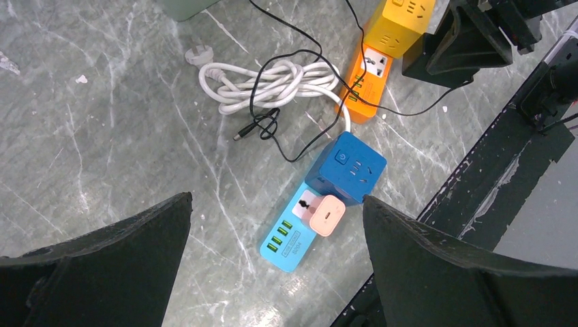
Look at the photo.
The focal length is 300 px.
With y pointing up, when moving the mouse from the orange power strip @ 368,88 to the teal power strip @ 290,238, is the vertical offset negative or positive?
negative
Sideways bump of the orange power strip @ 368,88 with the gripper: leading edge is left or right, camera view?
right
